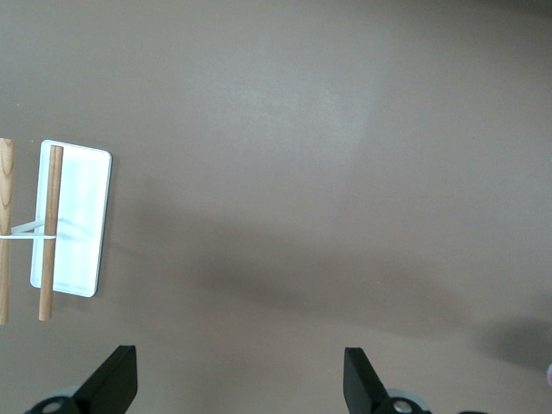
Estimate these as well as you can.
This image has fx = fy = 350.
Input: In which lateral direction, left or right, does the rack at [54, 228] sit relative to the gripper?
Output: Left.
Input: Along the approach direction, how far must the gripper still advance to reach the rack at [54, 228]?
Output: Roughly 285 mm.
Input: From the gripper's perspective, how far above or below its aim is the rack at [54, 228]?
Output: Up 29 mm.
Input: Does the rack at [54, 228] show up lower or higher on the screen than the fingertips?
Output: Higher.
